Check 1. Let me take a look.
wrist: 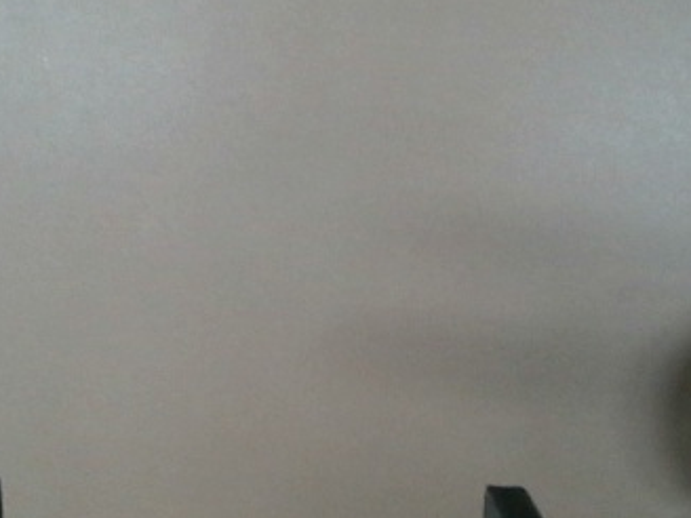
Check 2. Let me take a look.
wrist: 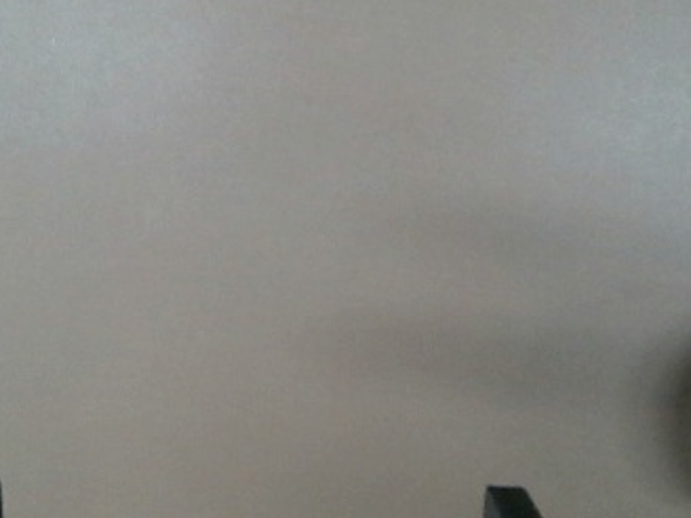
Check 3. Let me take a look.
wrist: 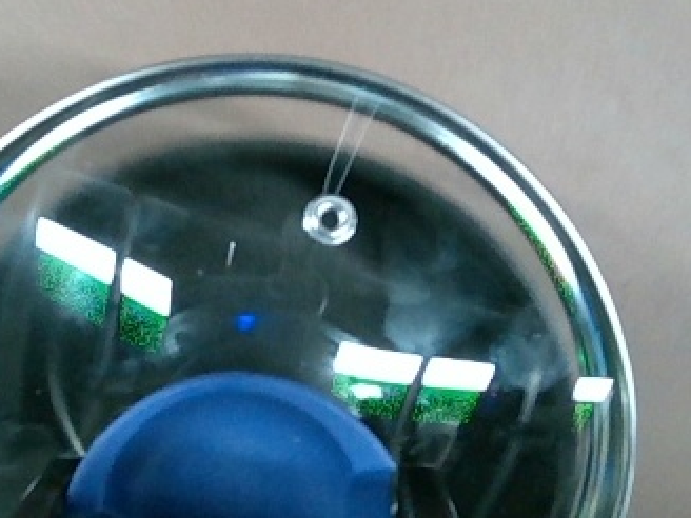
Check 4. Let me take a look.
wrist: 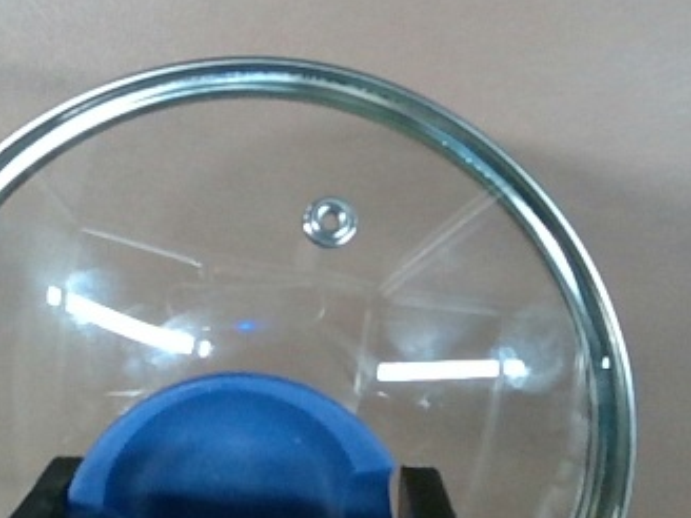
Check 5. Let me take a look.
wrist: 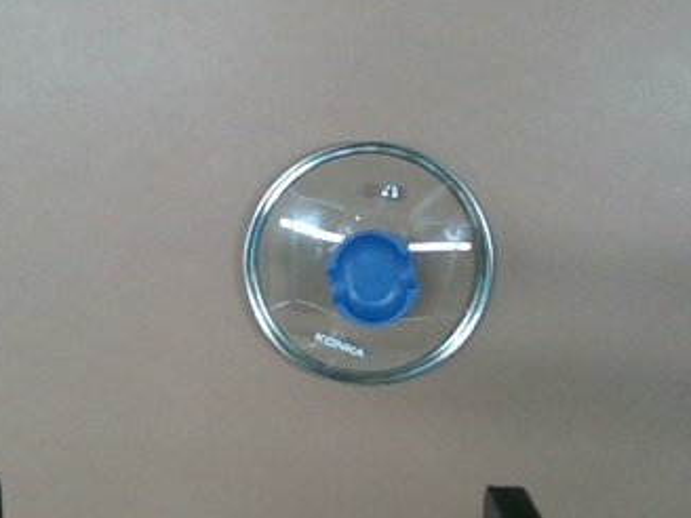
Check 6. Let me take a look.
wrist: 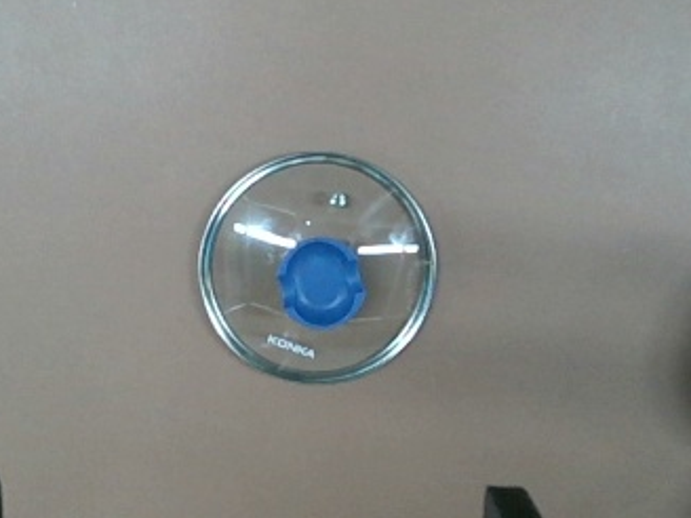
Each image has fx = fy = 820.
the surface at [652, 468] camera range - 65.6 centimetres
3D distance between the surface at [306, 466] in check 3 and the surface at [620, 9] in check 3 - 21.5 centimetres
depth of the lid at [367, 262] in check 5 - 51.9 centimetres
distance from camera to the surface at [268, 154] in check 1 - 58.5 centimetres
